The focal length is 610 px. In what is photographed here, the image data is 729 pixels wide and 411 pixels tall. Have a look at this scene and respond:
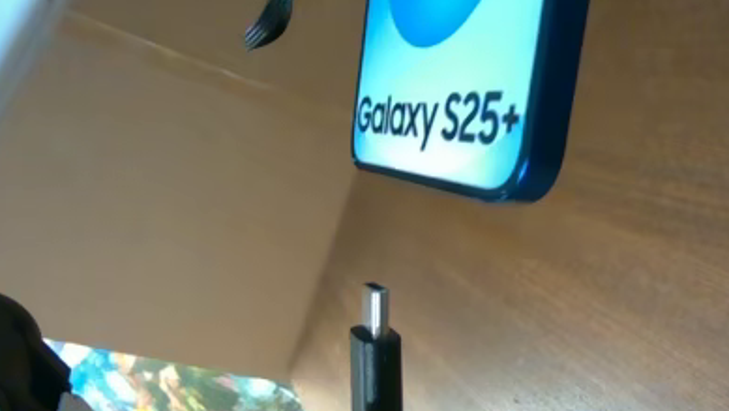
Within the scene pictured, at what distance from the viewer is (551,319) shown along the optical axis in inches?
16.86

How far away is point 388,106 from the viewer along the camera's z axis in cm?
13.4

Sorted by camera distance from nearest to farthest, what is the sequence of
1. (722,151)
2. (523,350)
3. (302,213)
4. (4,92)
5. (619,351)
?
1. (4,92)
2. (722,151)
3. (619,351)
4. (523,350)
5. (302,213)

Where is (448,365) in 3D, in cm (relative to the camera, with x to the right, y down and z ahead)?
(7.5, 14.1, 53.1)

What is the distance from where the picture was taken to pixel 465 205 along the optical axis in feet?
1.92

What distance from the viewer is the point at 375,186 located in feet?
2.63

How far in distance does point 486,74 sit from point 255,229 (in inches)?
30.81

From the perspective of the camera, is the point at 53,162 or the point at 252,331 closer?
the point at 53,162

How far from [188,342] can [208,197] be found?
8.38 inches

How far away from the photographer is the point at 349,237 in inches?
32.88

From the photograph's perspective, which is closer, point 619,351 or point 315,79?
point 619,351

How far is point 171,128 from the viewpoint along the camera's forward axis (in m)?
0.80

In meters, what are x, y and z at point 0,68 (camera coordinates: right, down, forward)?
(-0.133, -0.050, 0.230)

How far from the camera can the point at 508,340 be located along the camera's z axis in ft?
1.53

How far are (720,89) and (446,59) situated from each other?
1.042ft

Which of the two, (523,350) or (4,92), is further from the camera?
(523,350)

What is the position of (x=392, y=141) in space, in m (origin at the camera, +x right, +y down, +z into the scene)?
(0.006, -0.013, 0.130)

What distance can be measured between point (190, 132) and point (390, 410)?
0.77 meters

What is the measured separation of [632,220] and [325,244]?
559 millimetres

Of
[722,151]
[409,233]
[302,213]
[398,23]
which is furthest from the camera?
[302,213]

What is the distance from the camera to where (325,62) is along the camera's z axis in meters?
0.84

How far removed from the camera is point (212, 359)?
888mm

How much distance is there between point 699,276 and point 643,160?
96 millimetres
